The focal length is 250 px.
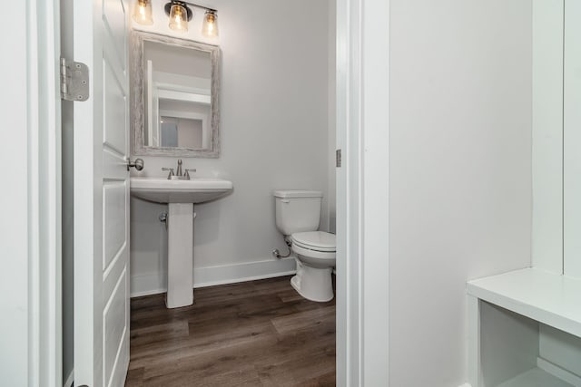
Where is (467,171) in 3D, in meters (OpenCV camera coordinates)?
(0.63, -0.08, 0.89)

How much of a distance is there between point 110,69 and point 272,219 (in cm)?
165

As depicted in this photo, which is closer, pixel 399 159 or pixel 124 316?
pixel 399 159

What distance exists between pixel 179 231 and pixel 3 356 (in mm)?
1274

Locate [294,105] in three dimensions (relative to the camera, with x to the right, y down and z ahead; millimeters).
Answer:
(38, -815, 2338)

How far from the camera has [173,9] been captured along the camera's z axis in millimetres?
1836

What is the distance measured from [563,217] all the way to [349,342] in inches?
40.6

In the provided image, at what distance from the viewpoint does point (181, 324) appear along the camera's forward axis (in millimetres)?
1492

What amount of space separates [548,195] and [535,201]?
0.17ft

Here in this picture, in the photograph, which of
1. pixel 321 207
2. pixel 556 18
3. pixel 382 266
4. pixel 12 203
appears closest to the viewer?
pixel 12 203

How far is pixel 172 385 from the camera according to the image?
1040 mm

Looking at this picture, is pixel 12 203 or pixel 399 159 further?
pixel 399 159

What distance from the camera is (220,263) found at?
2076 millimetres

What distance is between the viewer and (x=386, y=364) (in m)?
0.74

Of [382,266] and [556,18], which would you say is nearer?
[382,266]

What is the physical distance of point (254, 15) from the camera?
2.12 meters

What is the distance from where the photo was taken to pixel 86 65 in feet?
1.91

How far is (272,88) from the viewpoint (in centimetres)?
223

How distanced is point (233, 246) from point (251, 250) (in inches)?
6.5

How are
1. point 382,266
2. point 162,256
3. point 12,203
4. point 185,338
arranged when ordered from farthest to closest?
point 162,256, point 185,338, point 382,266, point 12,203

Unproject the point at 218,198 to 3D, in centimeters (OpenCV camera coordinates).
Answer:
(-56, 3, 194)

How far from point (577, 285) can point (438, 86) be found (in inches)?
35.4

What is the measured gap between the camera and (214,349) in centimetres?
127
